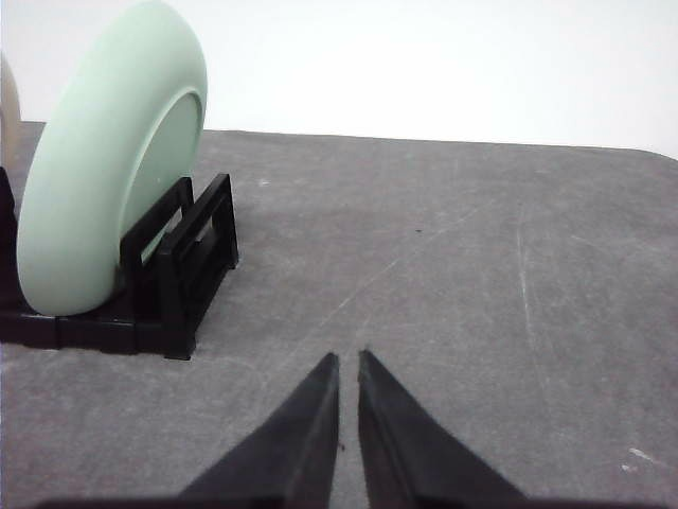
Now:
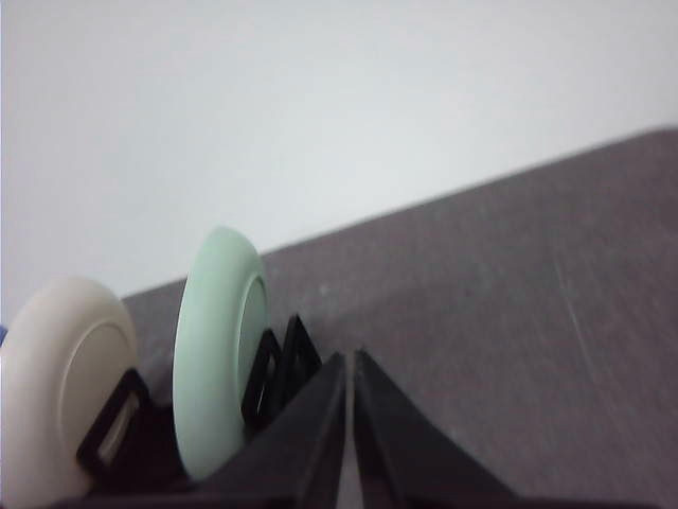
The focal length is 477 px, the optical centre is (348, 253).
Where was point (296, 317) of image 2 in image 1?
[225, 176]
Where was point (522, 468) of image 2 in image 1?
[431, 410]
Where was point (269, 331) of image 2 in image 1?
[187, 178]
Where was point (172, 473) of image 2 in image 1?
[9, 305]
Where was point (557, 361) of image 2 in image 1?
[496, 318]
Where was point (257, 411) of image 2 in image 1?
[143, 262]
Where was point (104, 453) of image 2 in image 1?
out of view
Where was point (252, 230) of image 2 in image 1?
hidden
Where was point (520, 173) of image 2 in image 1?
[502, 145]
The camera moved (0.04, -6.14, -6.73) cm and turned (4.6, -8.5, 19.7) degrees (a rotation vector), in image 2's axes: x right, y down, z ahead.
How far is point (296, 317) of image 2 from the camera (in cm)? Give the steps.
In image 1: (225, 176)
Lens distortion: small
Without the rotation = (225, 176) rotated by (-4.6, 8.5, -19.7) degrees = (286, 248)
Shift in y = 248 − 317 = -69 px
Pixels from centre = 248 − 253 = -5 px
Depth = (focal length × move down − pixels from centre × move ahead) ÷ shift = (477 × (-6.14) − (-5) × (-6.73)) ÷ (-69) = (-2928.78 − 33.65) ÷ (-69) = -2962.43 ÷ (-69) = 42.9 cm
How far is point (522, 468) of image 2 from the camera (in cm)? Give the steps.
In image 1: (431, 410)
Lens distortion: small
Without the rotation = (431, 410) rotated by (-4.6, 8.5, -19.7) degrees = (568, 408)
Shift in y = 408 − 468 = -60 px
Pixels from centre = 408 − 253 = 155 px
Depth = (focal length × move down − pixels from centre × move ahead) ÷ shift = (477 × (-6.14) − 155 × (-6.73)) ÷ (-60) = (-2928.78 − (-1043.15)) ÷ (-60) = -1885.63 ÷ (-60) = 31.4 cm
